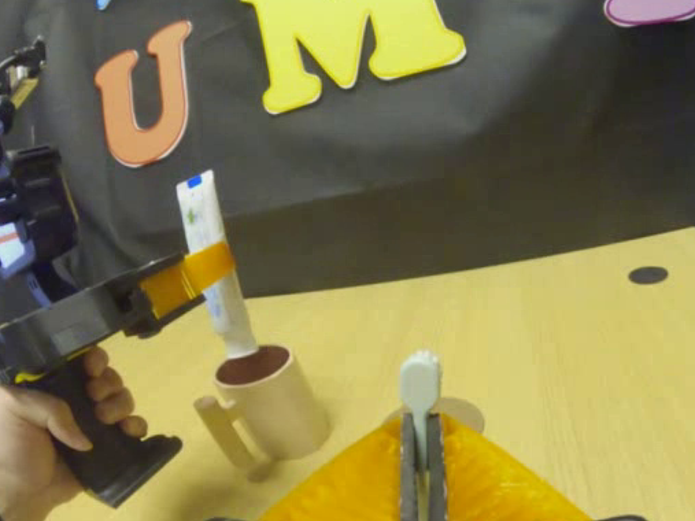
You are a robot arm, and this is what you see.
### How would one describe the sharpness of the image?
Slightly soft and blurry

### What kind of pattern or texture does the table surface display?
The table surface displays a light wood-grain pattern.

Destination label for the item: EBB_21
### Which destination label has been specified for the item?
EBB_21

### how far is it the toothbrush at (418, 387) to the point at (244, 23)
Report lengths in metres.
About 0.779m.

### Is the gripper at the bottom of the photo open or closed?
Closed

